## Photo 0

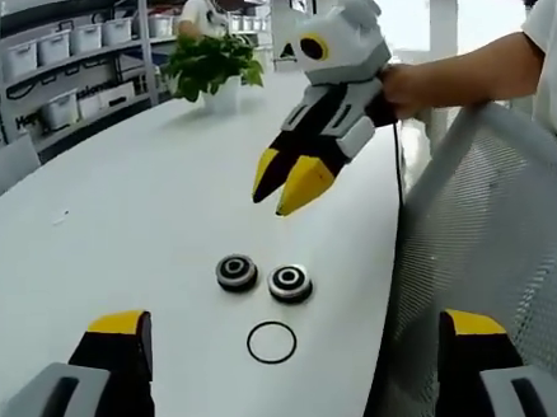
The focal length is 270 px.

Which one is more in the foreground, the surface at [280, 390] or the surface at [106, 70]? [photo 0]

surface at [280, 390]

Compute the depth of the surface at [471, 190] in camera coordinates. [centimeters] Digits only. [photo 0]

22.2

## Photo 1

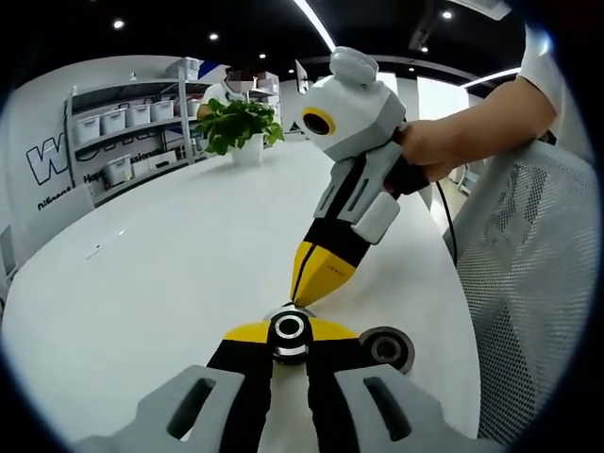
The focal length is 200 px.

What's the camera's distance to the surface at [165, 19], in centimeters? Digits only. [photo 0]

212.0

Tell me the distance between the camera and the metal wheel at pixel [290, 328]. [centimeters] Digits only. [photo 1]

12.4

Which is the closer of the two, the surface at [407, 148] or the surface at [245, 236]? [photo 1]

surface at [407, 148]

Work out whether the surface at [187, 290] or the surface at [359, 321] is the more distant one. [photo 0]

surface at [187, 290]

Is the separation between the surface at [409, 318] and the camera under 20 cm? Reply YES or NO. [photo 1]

YES

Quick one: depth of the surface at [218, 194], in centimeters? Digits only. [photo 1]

45.3

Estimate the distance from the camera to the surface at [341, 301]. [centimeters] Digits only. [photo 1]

16.3

